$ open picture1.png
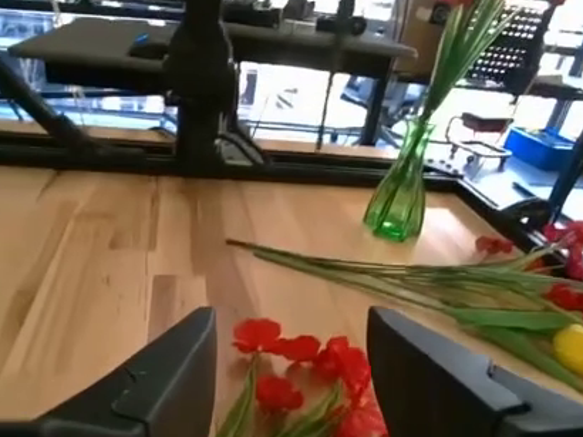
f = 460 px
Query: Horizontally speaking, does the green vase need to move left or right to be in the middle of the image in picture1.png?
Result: left
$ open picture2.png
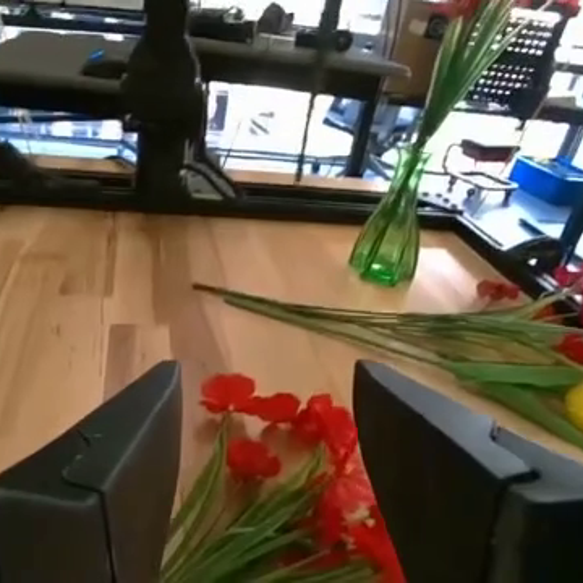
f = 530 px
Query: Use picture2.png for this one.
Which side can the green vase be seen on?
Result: right
